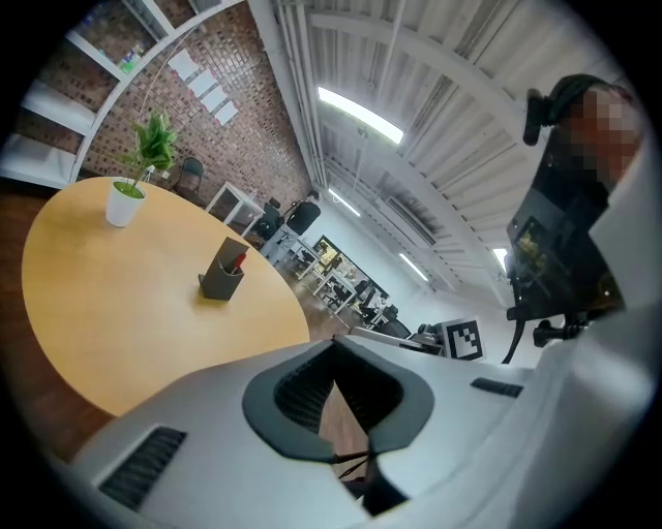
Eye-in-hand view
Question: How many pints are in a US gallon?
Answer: There are 8 pints in a US gallon.

Question: From the camera, how far is the holder @ (x=219, y=274)?
Answer: 0.32 m

Question: Distance of the point @ (x=237, y=263) from the lens?
Answer: 0.38 m

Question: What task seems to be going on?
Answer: Possibly handling items on a table with a gripper

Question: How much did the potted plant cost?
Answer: I can't tell the plant's price from the photo.

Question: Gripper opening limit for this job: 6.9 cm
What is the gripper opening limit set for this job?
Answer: 6.9 cm

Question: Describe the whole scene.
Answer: A rounded wooden table holds a green plant in a white pot and a dark grey holder with something red in it. Behind it is a large room with a brick wall, desks, chairs and a white ceiling with long lights. A gripper fills the bottom of the view, and a person with a blurred face is at the right.

